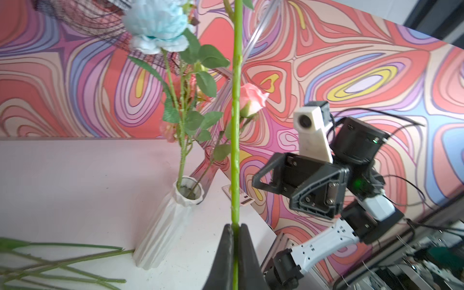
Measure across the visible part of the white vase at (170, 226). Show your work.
Real span ≈ 7.1 cm
Opposite edges: (153, 216), (181, 233)
Apparent span = sqrt((181 - 153)^2 + (233 - 216)^2) = 33 px
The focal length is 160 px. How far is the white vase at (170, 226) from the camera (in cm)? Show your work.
Distance = focal length * real span / apparent span = 160 * 7.1 / 33 = 34.4 cm
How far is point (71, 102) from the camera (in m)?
0.534
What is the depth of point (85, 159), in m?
0.534
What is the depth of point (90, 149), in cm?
57.2
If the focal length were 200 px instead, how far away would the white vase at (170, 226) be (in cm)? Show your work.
Distance = focal length * real span / apparent span = 200 * 7.1 / 33 = 43.0 cm
